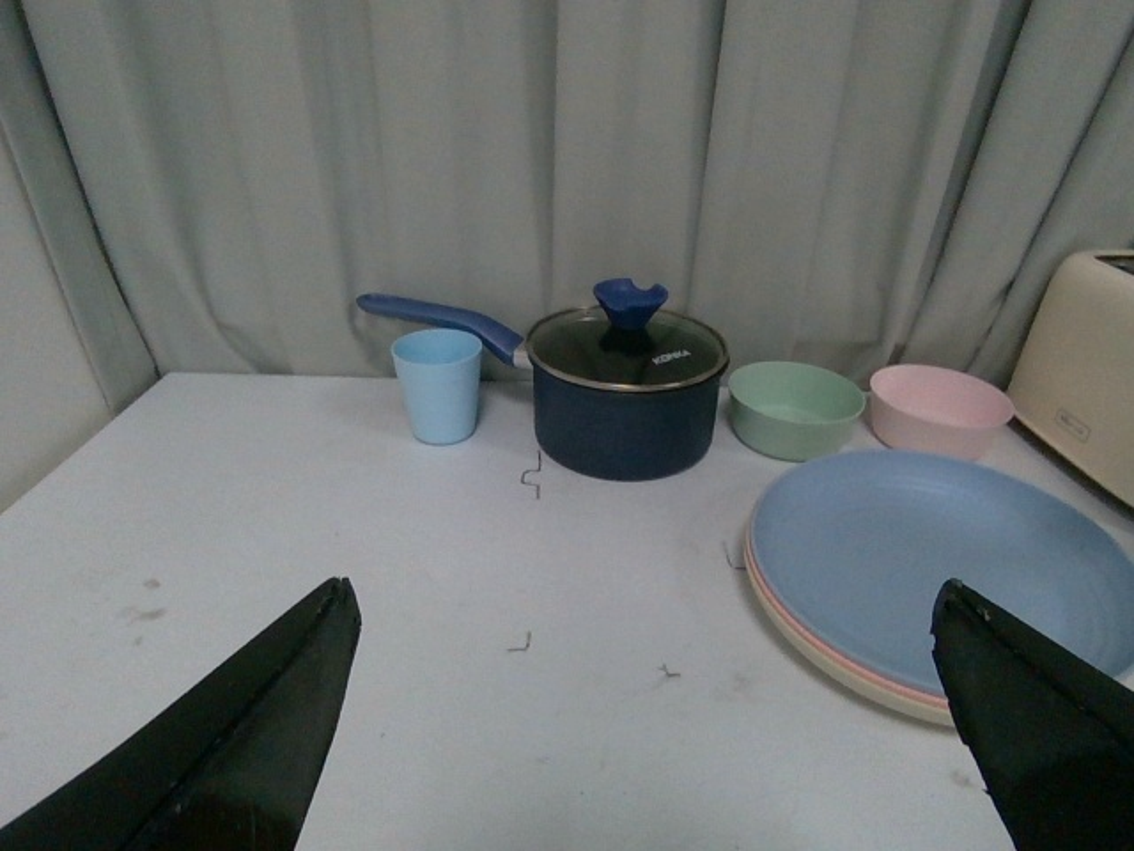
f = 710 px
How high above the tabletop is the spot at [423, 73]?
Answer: 0.283m
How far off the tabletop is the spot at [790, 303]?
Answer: 0.091m
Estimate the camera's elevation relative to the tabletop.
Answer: 0.332m
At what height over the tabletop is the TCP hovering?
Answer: 0.260m
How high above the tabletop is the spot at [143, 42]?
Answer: 0.303m
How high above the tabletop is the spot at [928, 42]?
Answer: 0.307m
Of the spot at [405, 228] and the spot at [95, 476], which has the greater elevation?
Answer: The spot at [405, 228]
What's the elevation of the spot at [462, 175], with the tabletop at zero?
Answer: 0.204m
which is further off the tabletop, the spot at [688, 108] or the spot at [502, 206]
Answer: The spot at [688, 108]
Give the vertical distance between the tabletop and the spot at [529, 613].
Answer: 0.000m
